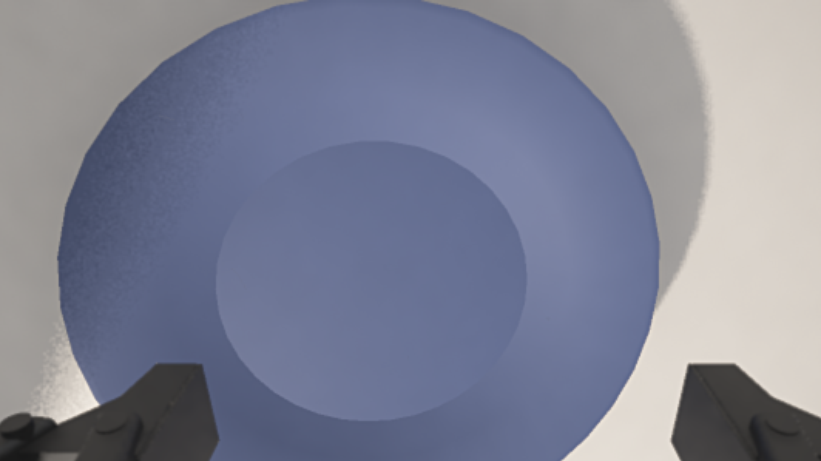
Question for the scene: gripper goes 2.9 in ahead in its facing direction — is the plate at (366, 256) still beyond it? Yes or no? yes
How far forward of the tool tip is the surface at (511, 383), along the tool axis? around 11.1 cm
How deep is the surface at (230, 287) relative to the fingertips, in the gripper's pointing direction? around 10.1 cm
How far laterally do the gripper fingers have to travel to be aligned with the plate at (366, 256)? 2.9 cm left
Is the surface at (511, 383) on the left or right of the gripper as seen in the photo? right
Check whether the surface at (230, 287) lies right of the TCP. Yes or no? no
